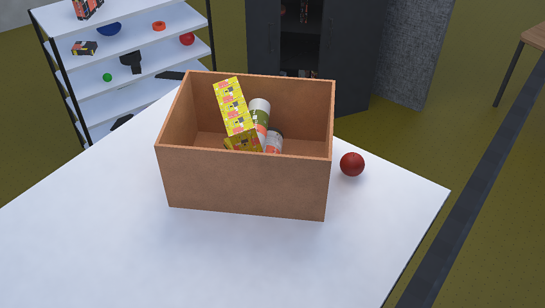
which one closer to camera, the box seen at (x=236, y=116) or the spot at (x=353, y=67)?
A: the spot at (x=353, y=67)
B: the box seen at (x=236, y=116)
B: the box seen at (x=236, y=116)
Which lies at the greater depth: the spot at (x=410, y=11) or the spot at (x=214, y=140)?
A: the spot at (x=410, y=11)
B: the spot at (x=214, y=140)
A: the spot at (x=410, y=11)
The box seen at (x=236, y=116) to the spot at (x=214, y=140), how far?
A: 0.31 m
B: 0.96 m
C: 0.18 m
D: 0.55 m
A: 0.31 m
